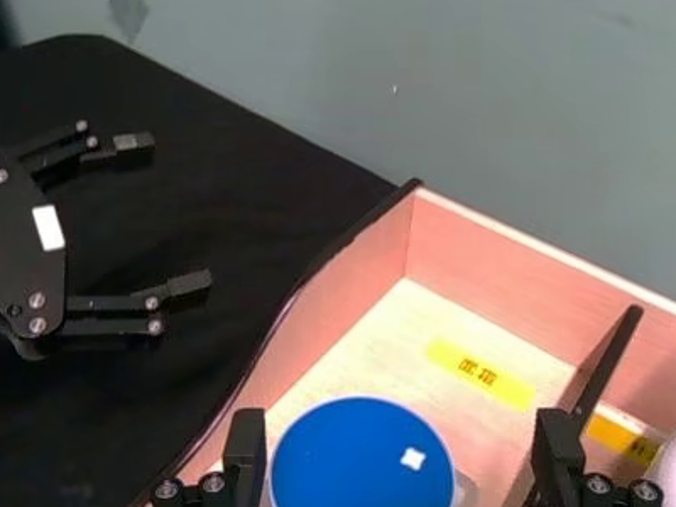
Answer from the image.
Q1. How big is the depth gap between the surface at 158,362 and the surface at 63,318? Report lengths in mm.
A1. 138

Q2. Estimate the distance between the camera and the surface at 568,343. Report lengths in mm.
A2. 290

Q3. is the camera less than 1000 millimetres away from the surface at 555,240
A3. Yes.

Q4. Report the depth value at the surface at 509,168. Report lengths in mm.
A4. 466

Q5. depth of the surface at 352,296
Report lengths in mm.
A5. 294

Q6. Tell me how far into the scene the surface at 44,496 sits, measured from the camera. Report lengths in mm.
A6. 333

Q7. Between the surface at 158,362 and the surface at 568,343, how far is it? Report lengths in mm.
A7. 233

